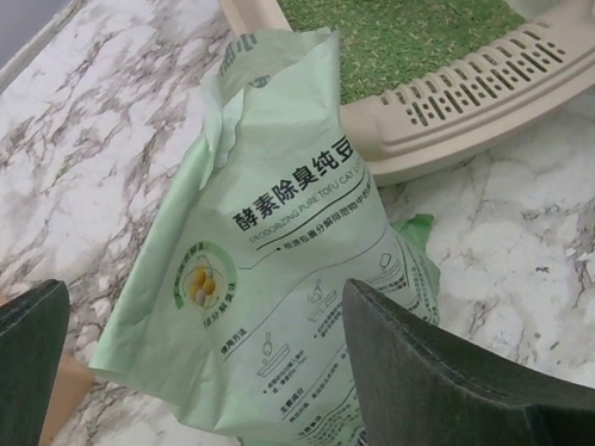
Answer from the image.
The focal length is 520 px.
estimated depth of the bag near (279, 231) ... 11.2 inches
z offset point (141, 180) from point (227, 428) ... 9.2 inches
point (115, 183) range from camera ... 20.9 inches
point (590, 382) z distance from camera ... 15.9 inches
